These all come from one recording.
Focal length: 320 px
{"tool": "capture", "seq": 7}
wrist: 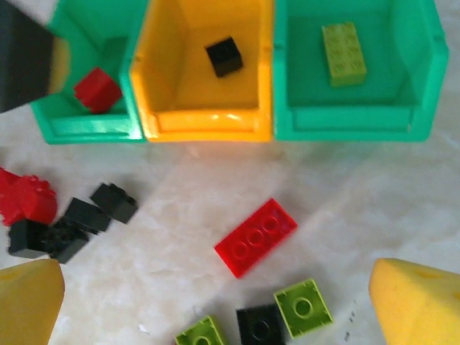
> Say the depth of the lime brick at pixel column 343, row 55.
30.2 cm
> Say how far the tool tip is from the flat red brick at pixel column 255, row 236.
17.1 cm
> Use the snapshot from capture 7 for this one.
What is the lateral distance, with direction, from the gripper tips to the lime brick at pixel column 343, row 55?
right by 12.4 cm
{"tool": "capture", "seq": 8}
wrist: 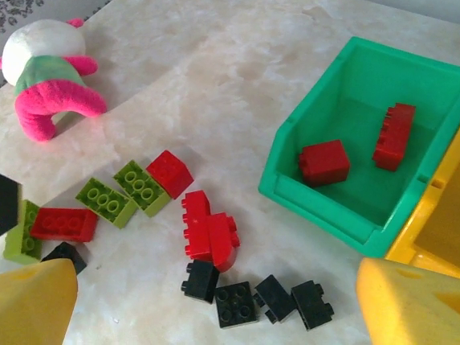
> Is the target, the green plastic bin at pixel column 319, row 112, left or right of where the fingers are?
right
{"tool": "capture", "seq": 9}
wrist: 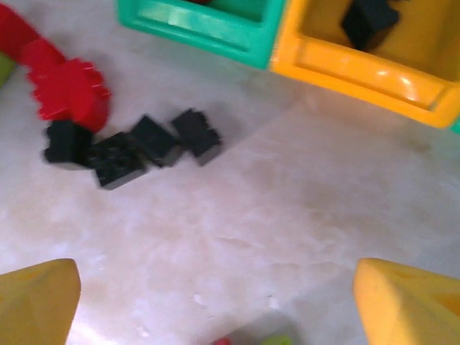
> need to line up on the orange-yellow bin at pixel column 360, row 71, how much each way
right by 9.2 cm, up by 3.4 cm
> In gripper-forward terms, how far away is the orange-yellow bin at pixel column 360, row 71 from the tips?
13.3 cm
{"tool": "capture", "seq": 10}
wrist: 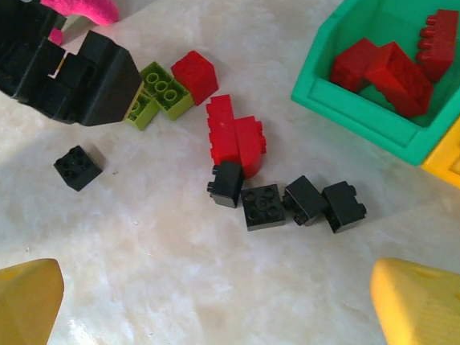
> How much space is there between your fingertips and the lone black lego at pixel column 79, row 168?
25.0 cm
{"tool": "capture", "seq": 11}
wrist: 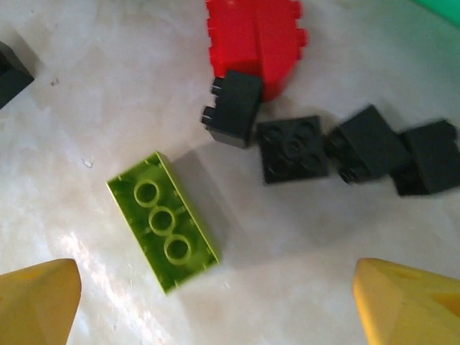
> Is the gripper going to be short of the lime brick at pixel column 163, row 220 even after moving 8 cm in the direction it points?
no
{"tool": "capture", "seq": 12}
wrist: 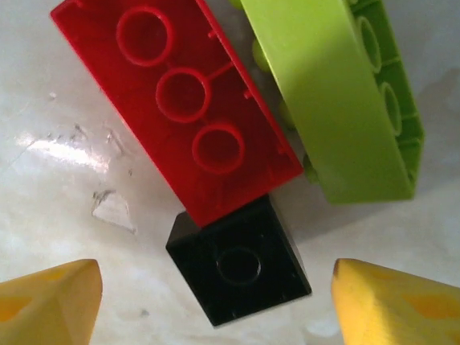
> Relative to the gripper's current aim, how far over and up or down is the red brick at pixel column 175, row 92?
left by 1.1 cm, up by 5.2 cm
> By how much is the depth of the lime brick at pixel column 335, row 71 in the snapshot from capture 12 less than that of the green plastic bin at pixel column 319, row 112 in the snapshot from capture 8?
25.6 cm
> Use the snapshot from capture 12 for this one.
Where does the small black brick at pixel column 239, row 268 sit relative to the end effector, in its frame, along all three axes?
right by 0.6 cm, up by 0.4 cm, back by 0.2 cm
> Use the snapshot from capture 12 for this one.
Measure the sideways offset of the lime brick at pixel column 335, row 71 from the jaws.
right by 2.3 cm
